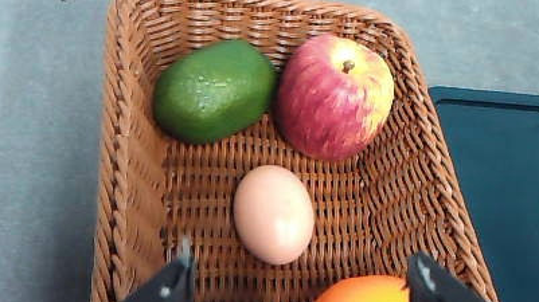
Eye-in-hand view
* **the apple physical width:** 69 millimetres
* **the egg physical width:** 44 millimetres
* **range to the apple:** 351 millimetres
* **the egg z distance from camera:** 327 millimetres
